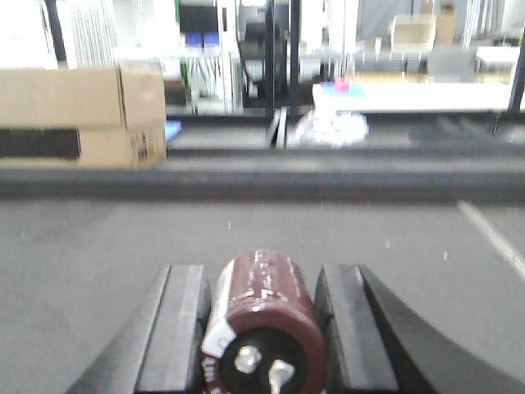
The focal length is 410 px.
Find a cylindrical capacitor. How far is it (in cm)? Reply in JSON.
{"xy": [260, 288], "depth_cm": 9.6}
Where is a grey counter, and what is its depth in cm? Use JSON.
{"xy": [98, 246], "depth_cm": 73.7}
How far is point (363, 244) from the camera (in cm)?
71.7
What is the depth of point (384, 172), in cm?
84.3
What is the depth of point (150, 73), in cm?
101.4
